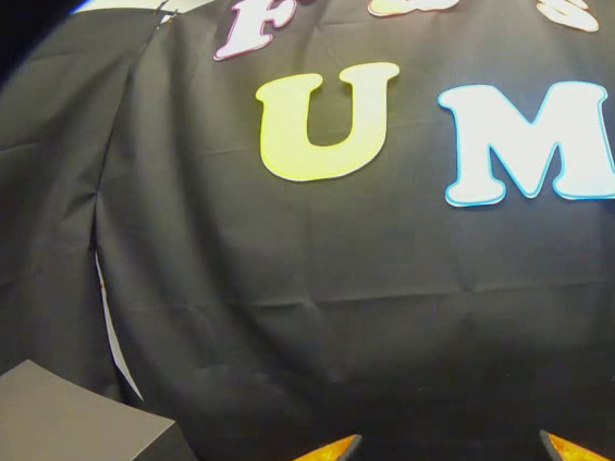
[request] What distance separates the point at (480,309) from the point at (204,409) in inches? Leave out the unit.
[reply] 28.5
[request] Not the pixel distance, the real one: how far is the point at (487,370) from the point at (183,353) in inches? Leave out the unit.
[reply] 27.5
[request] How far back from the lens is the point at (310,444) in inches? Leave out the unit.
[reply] 27.4
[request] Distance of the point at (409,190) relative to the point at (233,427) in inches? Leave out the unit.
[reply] 29.7
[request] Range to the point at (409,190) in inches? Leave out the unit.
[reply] 26.1
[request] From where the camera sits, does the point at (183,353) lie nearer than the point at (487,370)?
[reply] No
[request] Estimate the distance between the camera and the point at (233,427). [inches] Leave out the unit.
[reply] 30.1
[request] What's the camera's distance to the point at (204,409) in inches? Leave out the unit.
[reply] 30.9
